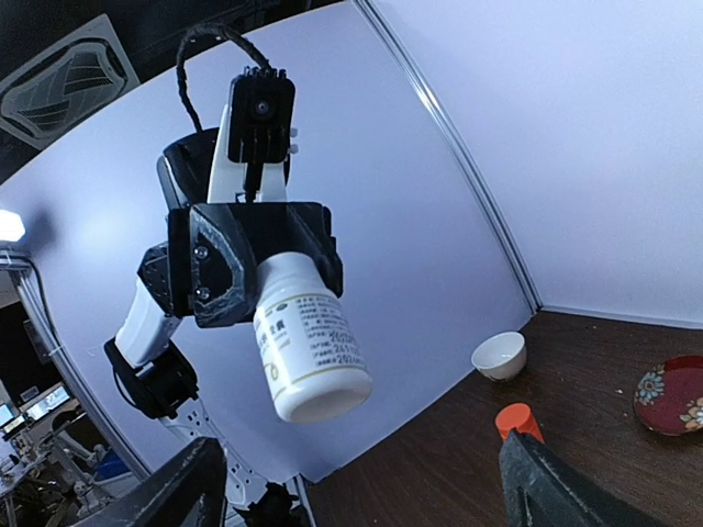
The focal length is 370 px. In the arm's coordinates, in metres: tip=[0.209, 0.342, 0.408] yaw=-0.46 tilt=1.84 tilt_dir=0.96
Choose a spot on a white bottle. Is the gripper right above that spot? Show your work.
White bottle: pixel (319, 379)
Spot straight below the gripper: below the image
Offset right in the image ≈ -0.002 m
Offset up in the image ≈ 0.015 m
Image right, in the arm's axes = (cos(yaw), sin(yaw)) = (cos(-0.46), sin(-0.46)) = (0.896, -0.444)
Image up, in the arm's axes = (-sin(yaw), cos(yaw)) = (0.444, 0.896)
Move = offset right * image right + offset up * image up = -0.002 * (0.896, -0.444) + 0.015 * (0.444, 0.896) = (0.005, 0.014) m
Target = tip + move = (0.209, 0.342) + (0.005, 0.014) = (0.214, 0.356) m
Length of the move = sqrt(0.005^2 + 0.014^2) = 0.015 m
Lined up (within 0.02 m)? 0.015 < 0.02, so yes
